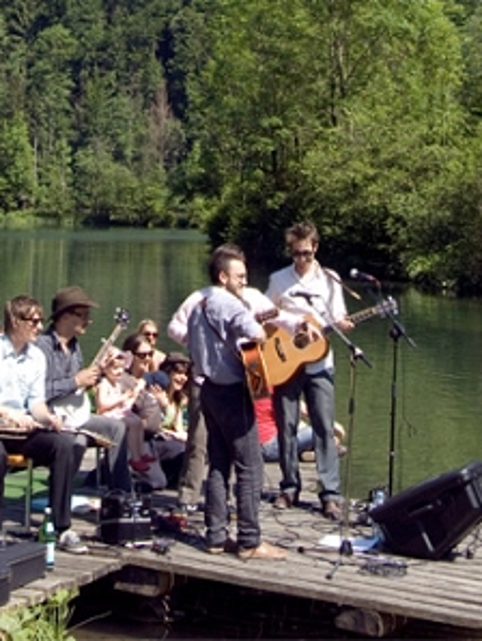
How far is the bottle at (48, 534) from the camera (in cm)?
784.0
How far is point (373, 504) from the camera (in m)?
9.04
